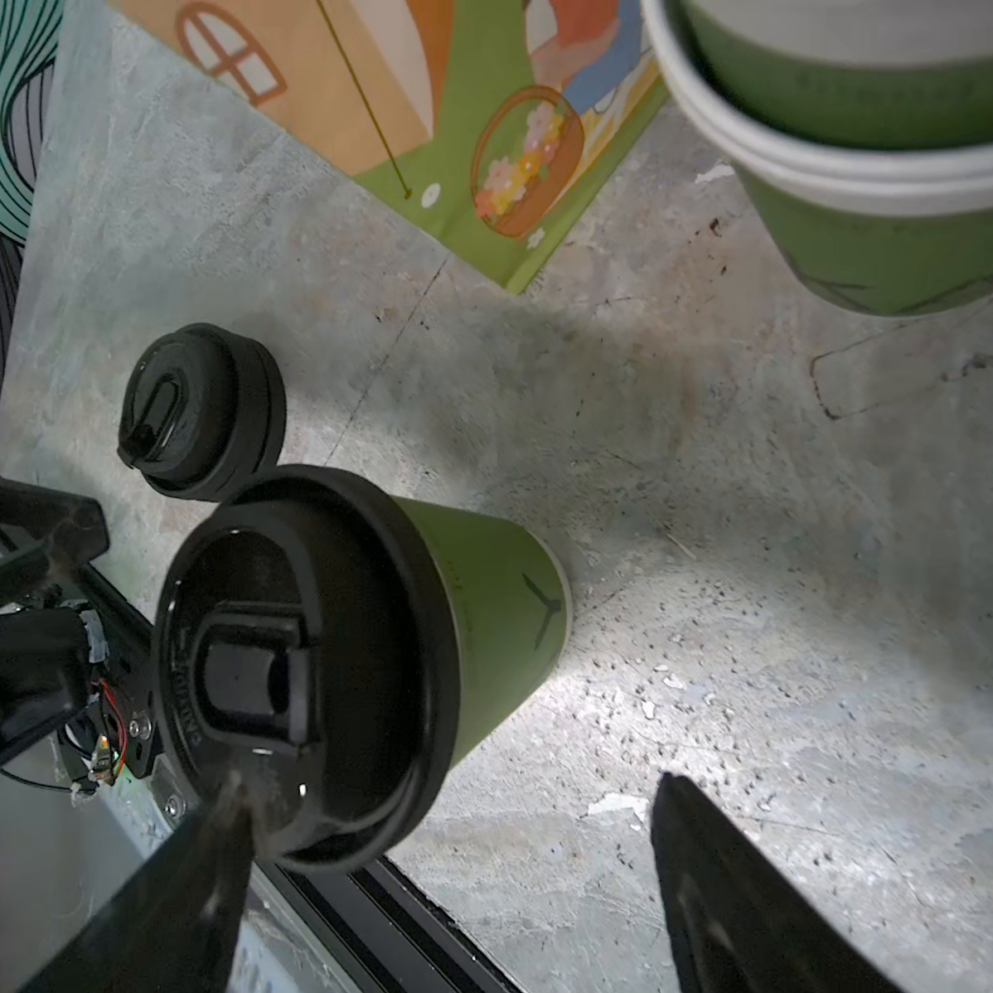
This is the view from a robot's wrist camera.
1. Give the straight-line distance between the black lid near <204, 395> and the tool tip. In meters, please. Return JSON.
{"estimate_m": 0.240}
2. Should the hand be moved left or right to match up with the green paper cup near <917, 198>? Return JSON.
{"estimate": "right"}
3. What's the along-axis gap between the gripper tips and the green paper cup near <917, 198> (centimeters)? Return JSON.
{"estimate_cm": 2.1}
